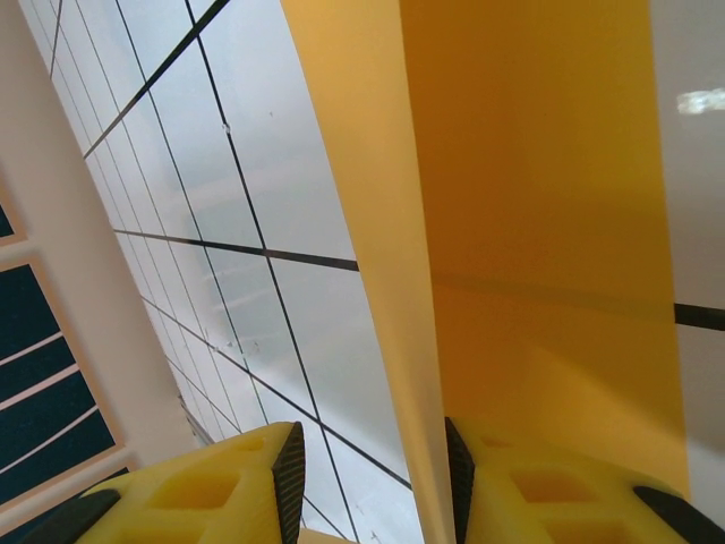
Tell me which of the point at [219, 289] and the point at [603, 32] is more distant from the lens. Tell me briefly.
Probably the point at [219, 289].
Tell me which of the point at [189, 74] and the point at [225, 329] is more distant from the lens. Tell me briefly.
Probably the point at [225, 329].
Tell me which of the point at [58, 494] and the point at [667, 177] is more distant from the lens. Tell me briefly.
Probably the point at [58, 494].
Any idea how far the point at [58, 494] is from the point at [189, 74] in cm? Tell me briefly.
Estimated: 72.9 cm.
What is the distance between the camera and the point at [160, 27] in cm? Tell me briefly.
21.7 cm, roughly.
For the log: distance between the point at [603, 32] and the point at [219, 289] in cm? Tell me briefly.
27.8 cm or so.
